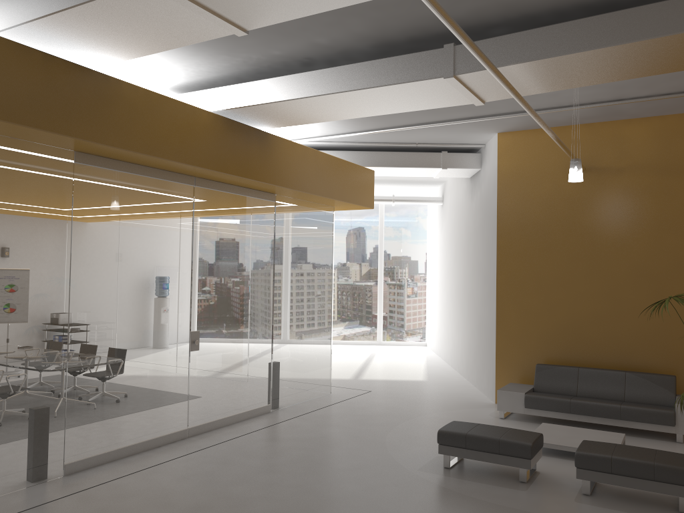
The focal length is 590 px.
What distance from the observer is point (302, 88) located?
21.7ft

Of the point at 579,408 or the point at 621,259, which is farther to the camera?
the point at 621,259

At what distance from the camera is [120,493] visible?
5.51m

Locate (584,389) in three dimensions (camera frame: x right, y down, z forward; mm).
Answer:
(3531, 1943, 8637)

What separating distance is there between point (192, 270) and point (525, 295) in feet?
17.4

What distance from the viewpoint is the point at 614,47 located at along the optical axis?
5049 mm

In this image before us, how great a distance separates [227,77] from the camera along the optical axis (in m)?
7.38

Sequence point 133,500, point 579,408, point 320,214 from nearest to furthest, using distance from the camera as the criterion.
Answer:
point 133,500 → point 579,408 → point 320,214

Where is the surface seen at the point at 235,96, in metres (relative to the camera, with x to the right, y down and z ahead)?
(-1.28, -1.92, 7.11)

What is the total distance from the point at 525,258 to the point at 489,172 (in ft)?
5.81

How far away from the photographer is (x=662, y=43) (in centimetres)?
497

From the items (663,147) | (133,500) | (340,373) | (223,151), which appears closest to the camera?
(133,500)

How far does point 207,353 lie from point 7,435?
2668 millimetres

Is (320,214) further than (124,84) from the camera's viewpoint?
Yes

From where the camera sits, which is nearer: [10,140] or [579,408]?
[10,140]

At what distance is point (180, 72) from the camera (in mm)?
7217

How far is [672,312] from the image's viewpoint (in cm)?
854

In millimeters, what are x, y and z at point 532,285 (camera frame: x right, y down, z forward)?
(3071, 468, 9538)

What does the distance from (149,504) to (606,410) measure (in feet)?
19.3

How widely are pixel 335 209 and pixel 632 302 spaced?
516 centimetres

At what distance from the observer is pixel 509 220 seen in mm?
9773

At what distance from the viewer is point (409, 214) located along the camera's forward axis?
708 inches

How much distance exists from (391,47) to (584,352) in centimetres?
564
